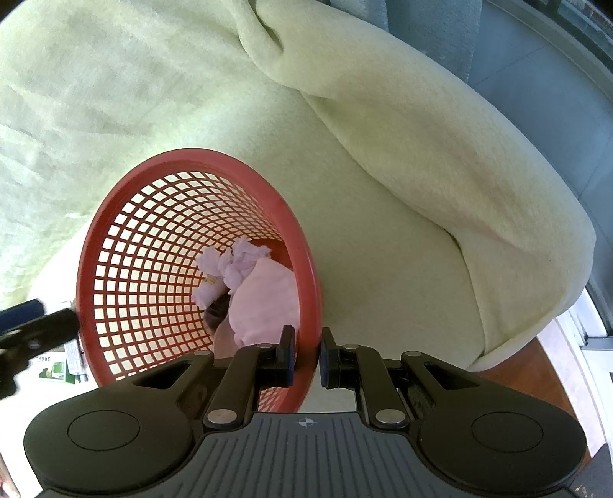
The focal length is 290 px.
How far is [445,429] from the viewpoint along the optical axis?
0.161 ft

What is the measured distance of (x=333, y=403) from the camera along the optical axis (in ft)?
0.892

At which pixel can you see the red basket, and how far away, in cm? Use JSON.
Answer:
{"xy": [161, 214], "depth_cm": 18.8}

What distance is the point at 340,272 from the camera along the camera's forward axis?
0.958ft

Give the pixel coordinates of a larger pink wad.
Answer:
(264,306)

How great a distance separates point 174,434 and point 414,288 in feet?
0.876

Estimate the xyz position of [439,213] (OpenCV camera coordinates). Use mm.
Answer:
(132, -53, 260)

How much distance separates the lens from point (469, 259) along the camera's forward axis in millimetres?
266

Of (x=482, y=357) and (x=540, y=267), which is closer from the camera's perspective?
(x=540, y=267)

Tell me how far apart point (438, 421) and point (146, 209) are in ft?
0.668

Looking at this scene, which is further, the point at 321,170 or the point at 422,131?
the point at 321,170

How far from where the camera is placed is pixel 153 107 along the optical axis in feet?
1.104

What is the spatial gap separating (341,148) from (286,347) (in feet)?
0.896

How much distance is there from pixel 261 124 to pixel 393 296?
0.267 meters

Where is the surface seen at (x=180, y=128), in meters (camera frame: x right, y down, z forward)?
(-0.198, -0.214, 0.378)

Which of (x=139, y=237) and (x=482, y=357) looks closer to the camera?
(x=139, y=237)

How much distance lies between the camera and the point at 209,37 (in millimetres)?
260

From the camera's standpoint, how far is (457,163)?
7.94 inches

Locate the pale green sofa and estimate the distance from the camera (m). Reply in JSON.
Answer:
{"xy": [383, 268], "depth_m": 0.284}

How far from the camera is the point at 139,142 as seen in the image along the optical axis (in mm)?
381
